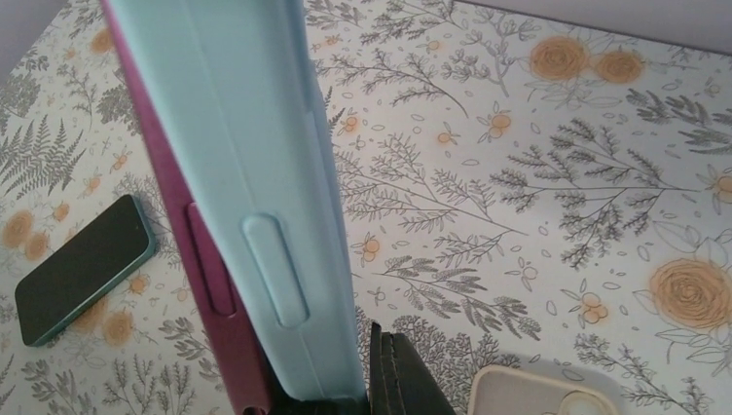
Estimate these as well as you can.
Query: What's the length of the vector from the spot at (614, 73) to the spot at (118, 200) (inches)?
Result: 16.5
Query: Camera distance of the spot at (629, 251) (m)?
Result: 0.256
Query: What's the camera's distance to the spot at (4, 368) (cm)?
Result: 35.4
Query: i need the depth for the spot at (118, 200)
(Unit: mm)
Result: 374
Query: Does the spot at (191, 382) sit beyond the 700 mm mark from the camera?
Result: No.
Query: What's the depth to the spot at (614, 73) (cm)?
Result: 29.9
